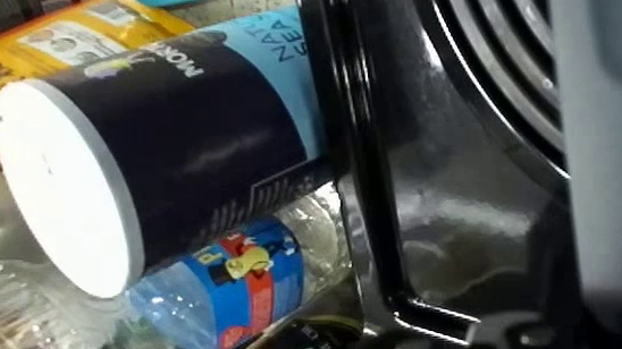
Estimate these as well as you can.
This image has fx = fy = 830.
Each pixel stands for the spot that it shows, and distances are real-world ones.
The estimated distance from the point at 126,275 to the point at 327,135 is 94 mm.
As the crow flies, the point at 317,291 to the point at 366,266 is 90 mm.
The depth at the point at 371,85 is 327 mm.
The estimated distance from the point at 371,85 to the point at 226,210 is 76 mm.
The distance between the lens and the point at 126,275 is 329 mm.
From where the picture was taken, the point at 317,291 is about 443 mm away.
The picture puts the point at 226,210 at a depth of 343 mm.
